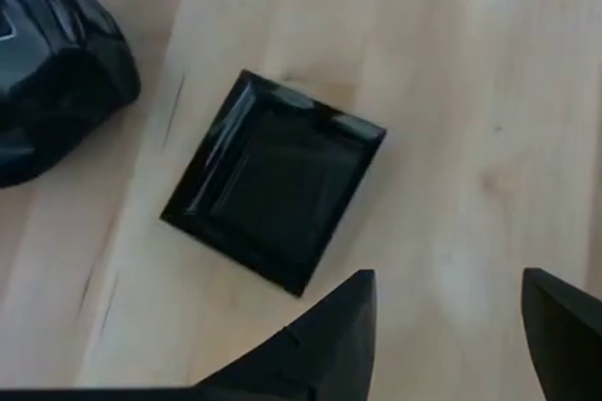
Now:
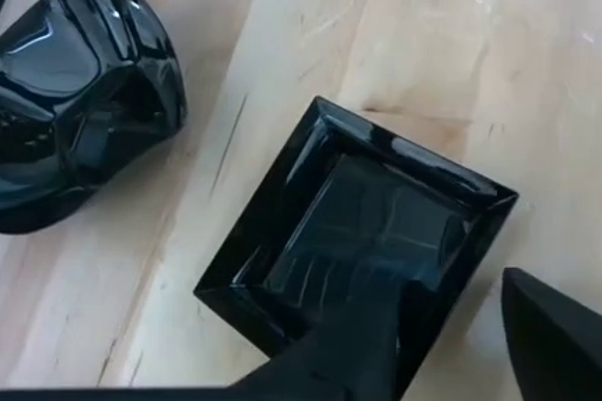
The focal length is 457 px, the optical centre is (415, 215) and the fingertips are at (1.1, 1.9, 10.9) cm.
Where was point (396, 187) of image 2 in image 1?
[306, 134]
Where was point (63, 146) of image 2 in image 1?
[25, 120]
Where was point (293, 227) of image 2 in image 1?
[231, 169]
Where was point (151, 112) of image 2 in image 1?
[103, 87]
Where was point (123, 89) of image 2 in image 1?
[73, 69]
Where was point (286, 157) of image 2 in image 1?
[222, 118]
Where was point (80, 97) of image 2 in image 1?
[34, 78]
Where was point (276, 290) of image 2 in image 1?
[221, 214]
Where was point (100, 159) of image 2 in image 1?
[61, 129]
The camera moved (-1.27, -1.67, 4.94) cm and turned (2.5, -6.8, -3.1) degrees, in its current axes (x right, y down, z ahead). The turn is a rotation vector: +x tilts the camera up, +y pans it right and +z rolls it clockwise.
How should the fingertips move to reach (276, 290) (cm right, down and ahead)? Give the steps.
In image 1: (221, 214)
Lens distortion: small
With the camera's turn undone = (221, 214) rotated by (-2.5, 6.8, 3.1) degrees = (282, 225)
Parallax in y = 225 - 290 = -65 px
Pixels from centre = 225 - 215 = 10 px
Depth = (focal length · move down - pixels from centre · move ahead) / parallax = (457 · (-1.67) - 10 · 4.94) / (-65) = (-763.19 - 49.4) / (-65) = -812.59 / (-65) = 12.5 cm
Right of the camera = (x - centre x) · depth / focal length = (276 - 415) · 12.5 / 457 = -3.8 cm
Down from the camera = (y - centre y) · depth / focal length = (290 - 215) · 12.5 / 457 = 2.1 cm
From the fingertips = (right, down, depth) - fingertips = (-3.8, 2.1, 12.5) - (1.1, 1.9, 10.9) = (-4.9, 0.2, 1.6) cm
Between the fingers? maybe
